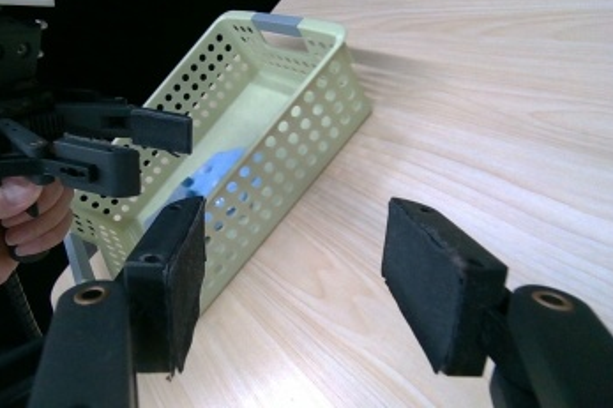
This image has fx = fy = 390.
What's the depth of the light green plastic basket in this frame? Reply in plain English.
Measured from the camera, the light green plastic basket is 43.3 centimeters away.
